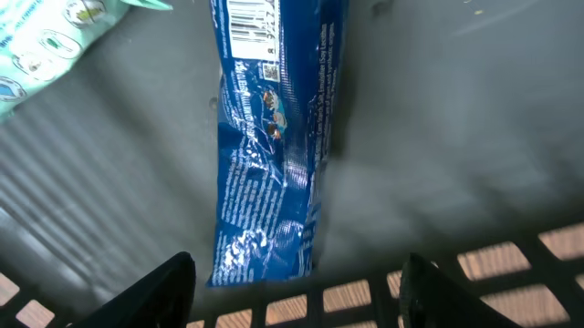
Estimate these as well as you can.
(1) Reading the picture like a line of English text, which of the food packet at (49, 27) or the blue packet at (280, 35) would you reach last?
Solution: the blue packet
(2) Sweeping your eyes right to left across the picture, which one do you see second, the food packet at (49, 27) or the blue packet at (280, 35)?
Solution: the food packet
